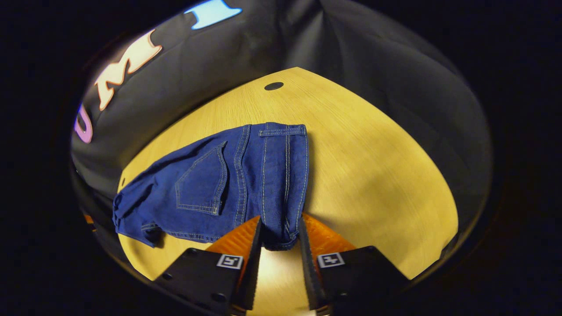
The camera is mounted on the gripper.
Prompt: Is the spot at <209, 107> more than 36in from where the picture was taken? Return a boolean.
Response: False

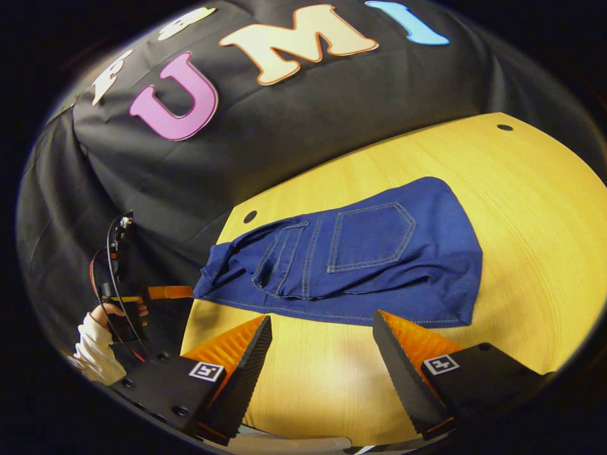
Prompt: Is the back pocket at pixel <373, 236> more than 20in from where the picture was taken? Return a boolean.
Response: False

